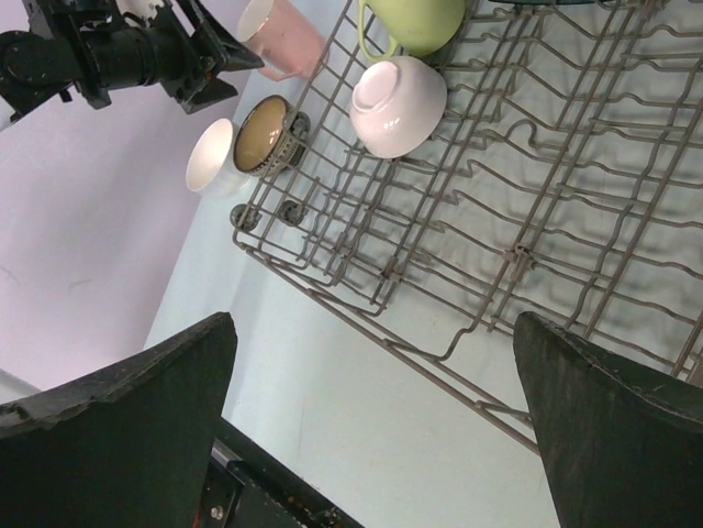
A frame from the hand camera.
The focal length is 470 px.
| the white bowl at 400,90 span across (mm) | 101 |
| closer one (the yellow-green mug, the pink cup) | yellow-green mug |
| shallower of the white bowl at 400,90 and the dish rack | dish rack |
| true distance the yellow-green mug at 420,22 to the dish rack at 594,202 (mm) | 269 |
